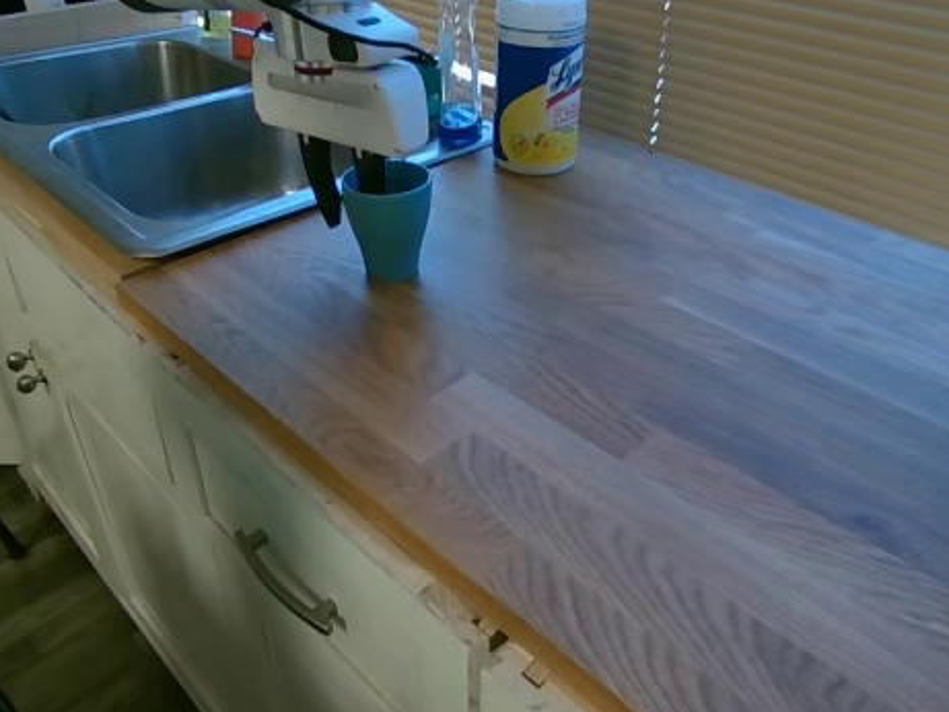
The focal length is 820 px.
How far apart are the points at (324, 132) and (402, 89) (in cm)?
10.9
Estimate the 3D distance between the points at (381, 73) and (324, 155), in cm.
15.0
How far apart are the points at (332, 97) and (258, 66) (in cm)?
10.1
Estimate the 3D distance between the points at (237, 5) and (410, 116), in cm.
15.8
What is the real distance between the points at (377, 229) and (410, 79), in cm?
16.0
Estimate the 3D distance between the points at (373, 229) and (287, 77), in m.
0.158
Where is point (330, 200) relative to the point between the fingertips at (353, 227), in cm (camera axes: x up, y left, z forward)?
2.7, 2.3, 0.5
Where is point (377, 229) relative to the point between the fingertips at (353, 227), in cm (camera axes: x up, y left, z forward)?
-0.4, -2.7, -2.4
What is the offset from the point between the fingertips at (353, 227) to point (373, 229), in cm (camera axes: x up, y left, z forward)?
-0.4, -2.4, -2.9
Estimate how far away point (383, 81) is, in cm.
65.2
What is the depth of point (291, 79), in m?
0.740
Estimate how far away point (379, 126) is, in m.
0.683
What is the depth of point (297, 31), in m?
0.666
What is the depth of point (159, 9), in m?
0.635
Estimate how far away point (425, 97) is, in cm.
68.3
